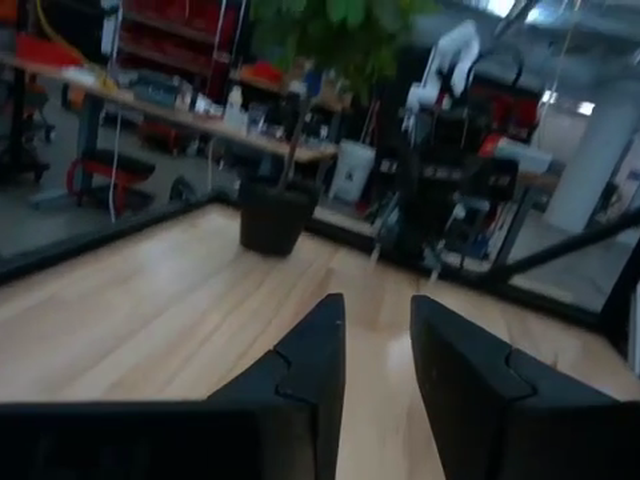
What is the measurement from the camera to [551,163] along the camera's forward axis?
94.39 inches

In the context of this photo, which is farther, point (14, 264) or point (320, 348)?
point (14, 264)

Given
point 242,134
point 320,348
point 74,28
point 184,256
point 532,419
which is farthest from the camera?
point 74,28

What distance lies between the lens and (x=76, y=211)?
2.754m

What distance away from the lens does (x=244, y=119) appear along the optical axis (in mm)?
2357

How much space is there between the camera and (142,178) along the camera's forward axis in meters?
2.878

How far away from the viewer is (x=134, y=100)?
88.73 inches

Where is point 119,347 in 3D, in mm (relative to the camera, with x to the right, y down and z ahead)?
(-170, 91, 372)

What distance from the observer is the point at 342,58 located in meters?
0.497

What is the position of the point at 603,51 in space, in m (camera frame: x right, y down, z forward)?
(3.005, -2.001, 4.416)

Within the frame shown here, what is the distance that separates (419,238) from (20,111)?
9.783 ft

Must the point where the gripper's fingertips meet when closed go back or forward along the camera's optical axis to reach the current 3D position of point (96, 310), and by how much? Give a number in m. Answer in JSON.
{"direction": "forward", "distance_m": 0.303}

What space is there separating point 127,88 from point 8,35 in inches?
29.77

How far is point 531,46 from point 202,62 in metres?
3.581

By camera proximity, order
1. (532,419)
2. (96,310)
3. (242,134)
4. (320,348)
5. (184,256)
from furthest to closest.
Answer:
(242,134), (184,256), (96,310), (320,348), (532,419)

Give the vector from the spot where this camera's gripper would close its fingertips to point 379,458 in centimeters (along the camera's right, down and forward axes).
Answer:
(3.1, 14.9, 22.1)

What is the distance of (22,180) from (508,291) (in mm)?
3257

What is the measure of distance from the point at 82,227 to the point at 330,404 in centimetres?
286.2

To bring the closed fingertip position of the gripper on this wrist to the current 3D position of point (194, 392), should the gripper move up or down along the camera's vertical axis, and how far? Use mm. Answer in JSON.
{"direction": "down", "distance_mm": 101}

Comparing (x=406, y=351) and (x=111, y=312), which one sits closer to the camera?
(x=111, y=312)

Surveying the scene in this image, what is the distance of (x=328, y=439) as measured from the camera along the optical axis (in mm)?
74

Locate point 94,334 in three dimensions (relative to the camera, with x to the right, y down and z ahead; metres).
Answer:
(-0.194, 0.081, 0.378)

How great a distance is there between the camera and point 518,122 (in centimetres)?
379.6

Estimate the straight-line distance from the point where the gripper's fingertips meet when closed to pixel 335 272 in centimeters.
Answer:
54.8

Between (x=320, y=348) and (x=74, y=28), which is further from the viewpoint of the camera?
(x=74, y=28)

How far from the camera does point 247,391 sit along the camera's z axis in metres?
0.061

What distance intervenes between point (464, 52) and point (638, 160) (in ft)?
11.184
